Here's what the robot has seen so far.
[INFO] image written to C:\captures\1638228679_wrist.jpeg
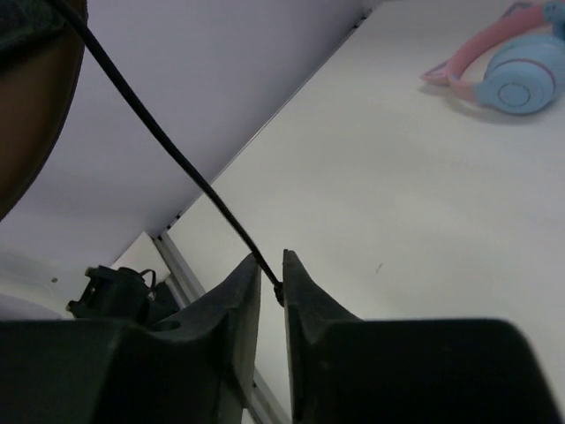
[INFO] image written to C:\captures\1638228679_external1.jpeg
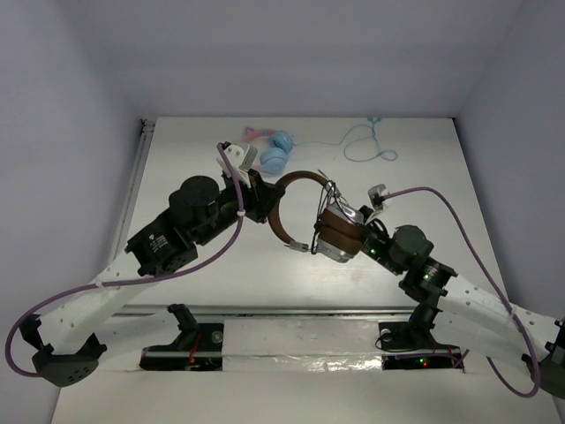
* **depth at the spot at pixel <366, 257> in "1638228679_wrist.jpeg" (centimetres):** 42
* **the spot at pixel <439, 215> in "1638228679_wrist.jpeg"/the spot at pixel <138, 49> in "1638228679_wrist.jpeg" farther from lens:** spot at pixel <138, 49> in "1638228679_wrist.jpeg"
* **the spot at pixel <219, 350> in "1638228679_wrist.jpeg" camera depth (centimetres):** 6
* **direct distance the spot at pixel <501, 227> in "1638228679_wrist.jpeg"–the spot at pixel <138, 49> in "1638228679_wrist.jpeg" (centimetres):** 64
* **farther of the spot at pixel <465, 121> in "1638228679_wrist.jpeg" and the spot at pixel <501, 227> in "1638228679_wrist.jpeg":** spot at pixel <465, 121> in "1638228679_wrist.jpeg"
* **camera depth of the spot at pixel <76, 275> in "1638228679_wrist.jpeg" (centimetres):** 45
